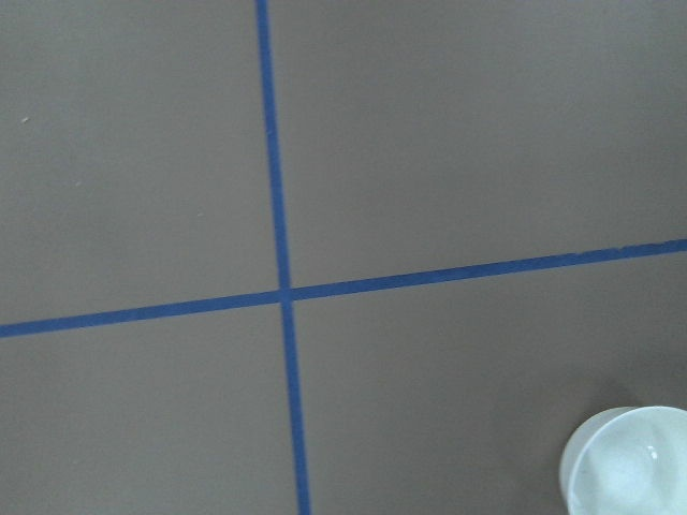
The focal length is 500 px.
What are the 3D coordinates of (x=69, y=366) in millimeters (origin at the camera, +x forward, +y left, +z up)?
(400, 220, -86)

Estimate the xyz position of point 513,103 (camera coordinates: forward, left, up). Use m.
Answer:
(0.402, -0.137, 0.126)

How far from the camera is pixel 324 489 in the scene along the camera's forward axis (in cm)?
39.1

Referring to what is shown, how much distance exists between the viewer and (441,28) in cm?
40.6

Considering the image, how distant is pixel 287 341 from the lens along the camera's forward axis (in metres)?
0.397

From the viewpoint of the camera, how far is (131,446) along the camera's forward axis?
0.396 m

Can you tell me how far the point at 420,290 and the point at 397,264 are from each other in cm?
2.7

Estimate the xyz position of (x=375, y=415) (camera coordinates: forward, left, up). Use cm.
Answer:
(39.3, -2.5, -12.3)

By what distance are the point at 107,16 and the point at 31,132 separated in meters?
0.114

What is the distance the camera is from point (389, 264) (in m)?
0.399

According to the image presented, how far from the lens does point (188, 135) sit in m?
0.405

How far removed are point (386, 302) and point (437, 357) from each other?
0.194ft

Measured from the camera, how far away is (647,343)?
39.2 cm

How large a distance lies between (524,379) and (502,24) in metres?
0.287

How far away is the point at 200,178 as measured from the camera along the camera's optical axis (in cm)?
40.4

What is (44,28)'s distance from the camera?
1.345 feet

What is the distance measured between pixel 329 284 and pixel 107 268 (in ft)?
0.588

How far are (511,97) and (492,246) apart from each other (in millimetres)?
122
